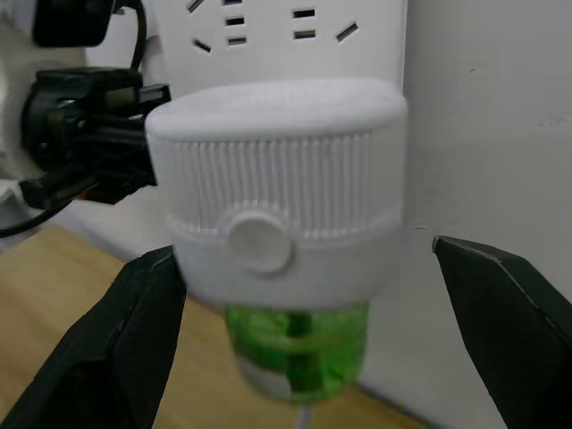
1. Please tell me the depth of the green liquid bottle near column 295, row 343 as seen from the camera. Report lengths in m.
0.086 meters
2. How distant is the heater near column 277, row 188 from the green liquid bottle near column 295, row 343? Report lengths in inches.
1.7 inches
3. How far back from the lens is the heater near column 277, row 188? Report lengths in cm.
6.4 centimeters
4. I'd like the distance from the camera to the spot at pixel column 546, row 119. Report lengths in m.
0.152 meters
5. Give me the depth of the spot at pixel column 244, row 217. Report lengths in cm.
6.5 centimeters
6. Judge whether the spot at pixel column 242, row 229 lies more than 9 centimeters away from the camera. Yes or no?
no
